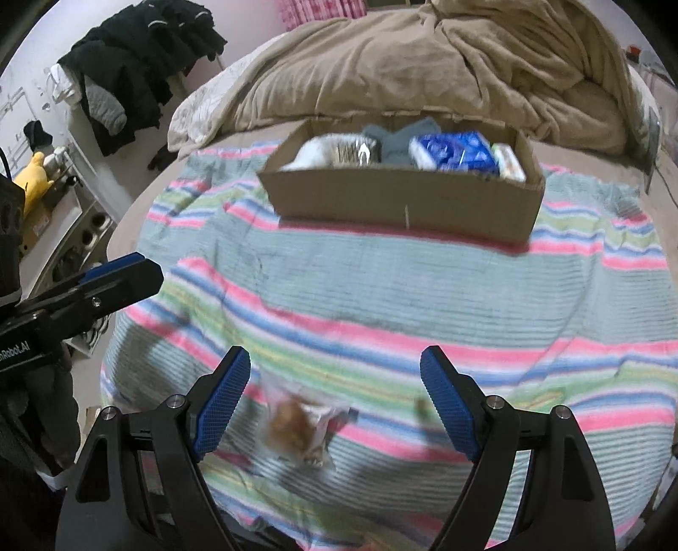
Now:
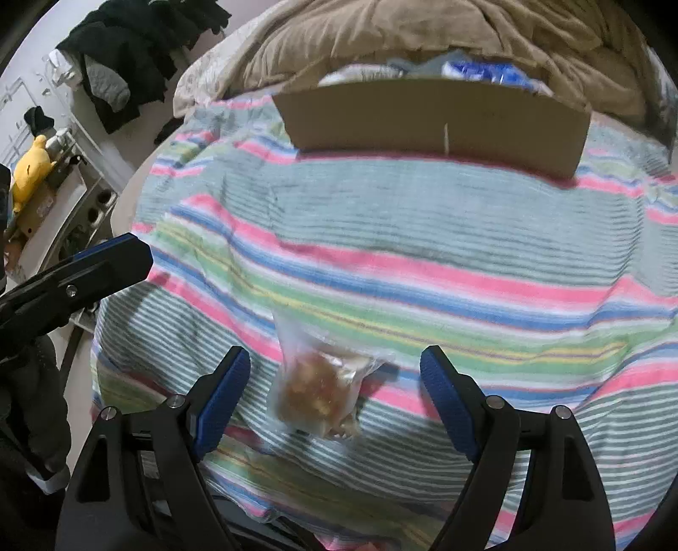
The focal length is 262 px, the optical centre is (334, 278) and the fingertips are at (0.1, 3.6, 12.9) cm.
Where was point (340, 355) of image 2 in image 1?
[309, 403]
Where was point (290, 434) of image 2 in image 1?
[273, 459]
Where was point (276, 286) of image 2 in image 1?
[261, 342]
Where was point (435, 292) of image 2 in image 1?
[387, 354]
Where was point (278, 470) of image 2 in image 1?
[264, 487]
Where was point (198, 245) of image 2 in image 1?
[197, 305]
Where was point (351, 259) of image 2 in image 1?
[321, 326]
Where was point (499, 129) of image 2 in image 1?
[454, 209]
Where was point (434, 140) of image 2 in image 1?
[397, 217]
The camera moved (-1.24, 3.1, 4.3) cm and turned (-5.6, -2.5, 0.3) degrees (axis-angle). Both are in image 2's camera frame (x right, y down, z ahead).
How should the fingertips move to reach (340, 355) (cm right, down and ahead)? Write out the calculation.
In image 1: (309, 403)
Lens distortion: too large to triangulate
Depth by eye ≈ 14.0 cm
Right of the camera ≈ 0.3 cm
Down from the camera ≈ 4.3 cm
Offset = (right, down, depth) − fingertips = (0.3, 4.3, 14.0) − (0.1, 3.6, 12.9) = (0.2, 0.7, 1.1) cm
Would closing now pinch that exact spot? maybe
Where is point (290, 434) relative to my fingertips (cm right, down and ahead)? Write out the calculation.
In image 1: (273, 459)
Lens distortion: too large to triangulate
Depth by eye ≈ 15.0 cm
Right of the camera ≈ -3.0 cm
Down from the camera ≈ 10.4 cm
Offset = (right, down, depth) − fingertips = (-3.0, 10.4, 15.0) − (0.1, 3.6, 12.9) = (-3.1, 6.8, 2.1) cm
Would closing now pinch that exact spot? no
